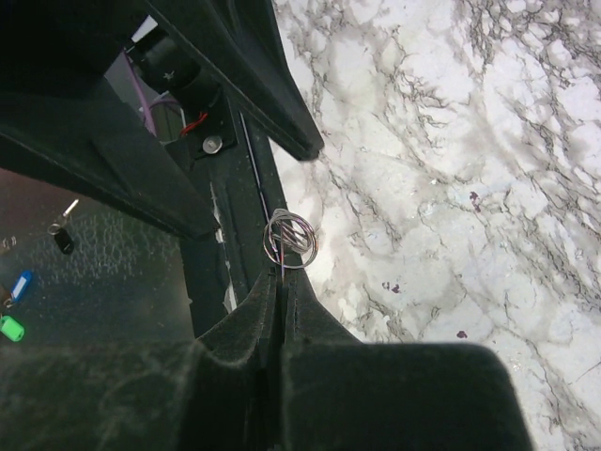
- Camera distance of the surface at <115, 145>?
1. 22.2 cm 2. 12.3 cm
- 2
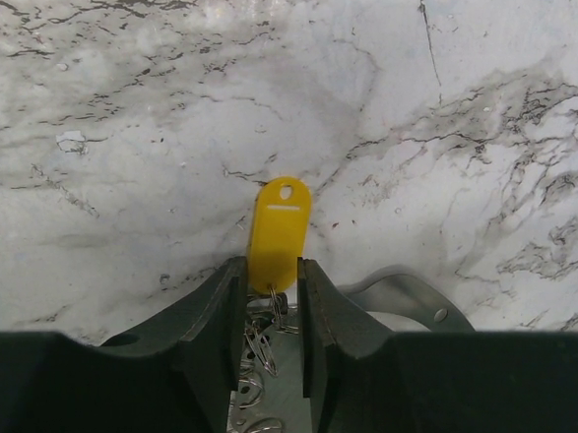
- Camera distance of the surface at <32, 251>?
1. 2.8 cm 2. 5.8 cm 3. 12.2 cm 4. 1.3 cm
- 3
